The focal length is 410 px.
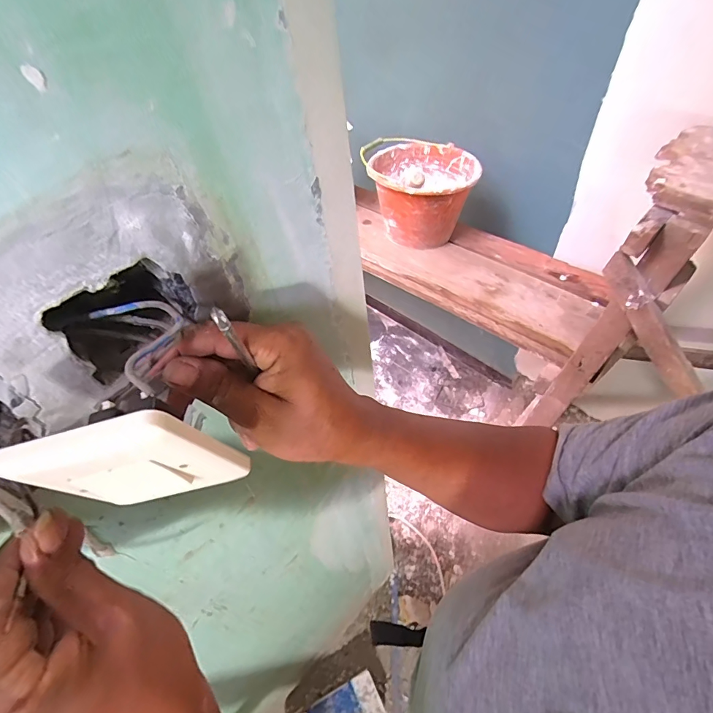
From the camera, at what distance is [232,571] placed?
47.0cm

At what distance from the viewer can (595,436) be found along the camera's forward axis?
0.330 m

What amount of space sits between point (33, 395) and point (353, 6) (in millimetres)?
1264

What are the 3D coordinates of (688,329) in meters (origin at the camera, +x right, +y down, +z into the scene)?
(0.891, -0.072, 1.100)

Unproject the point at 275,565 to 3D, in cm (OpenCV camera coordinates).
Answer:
(-11.0, 28.6, 56.0)

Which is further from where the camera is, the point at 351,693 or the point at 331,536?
the point at 351,693

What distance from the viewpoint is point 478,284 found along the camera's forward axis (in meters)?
1.031

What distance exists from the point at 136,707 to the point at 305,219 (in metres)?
0.276

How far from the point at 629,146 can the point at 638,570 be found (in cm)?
118.0

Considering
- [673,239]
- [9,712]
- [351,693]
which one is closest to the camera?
[9,712]

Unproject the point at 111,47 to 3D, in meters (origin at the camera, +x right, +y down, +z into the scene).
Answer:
(-0.095, -0.119, 0.158)

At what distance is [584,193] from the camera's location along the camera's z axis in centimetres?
115.3

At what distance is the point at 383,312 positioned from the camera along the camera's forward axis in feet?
7.125

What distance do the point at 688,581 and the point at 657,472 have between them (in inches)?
2.91

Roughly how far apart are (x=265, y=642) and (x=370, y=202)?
1218 millimetres

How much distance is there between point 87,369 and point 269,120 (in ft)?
0.542

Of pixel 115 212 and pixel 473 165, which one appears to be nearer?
pixel 115 212

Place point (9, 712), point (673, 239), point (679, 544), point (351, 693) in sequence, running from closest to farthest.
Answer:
point (9, 712) → point (679, 544) → point (673, 239) → point (351, 693)

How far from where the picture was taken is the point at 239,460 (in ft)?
0.674

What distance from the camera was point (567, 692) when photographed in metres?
0.230

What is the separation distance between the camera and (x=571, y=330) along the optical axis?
906mm

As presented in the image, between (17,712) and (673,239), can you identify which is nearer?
(17,712)

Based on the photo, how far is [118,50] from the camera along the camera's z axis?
0.525 ft
